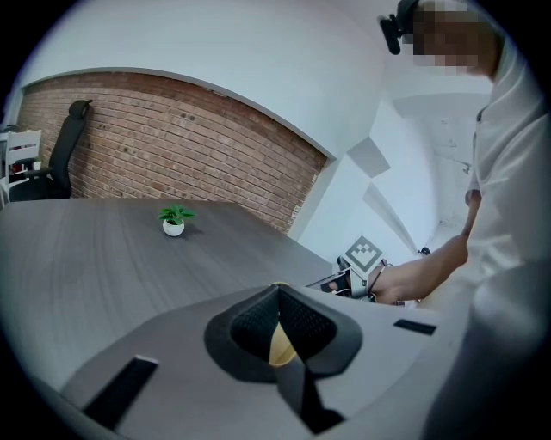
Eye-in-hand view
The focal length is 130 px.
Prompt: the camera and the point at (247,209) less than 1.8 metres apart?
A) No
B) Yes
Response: B)

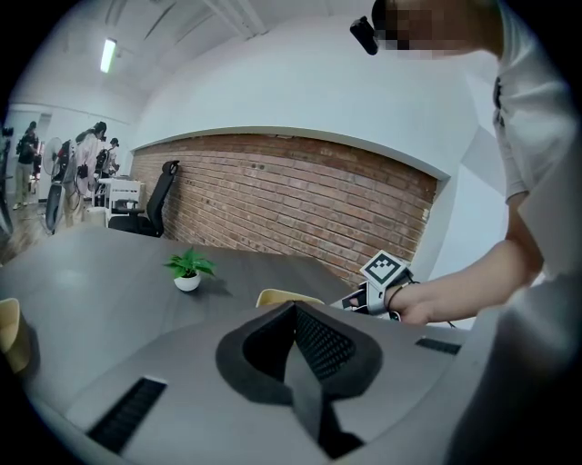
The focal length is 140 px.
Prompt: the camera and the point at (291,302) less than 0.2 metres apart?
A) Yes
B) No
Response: A)

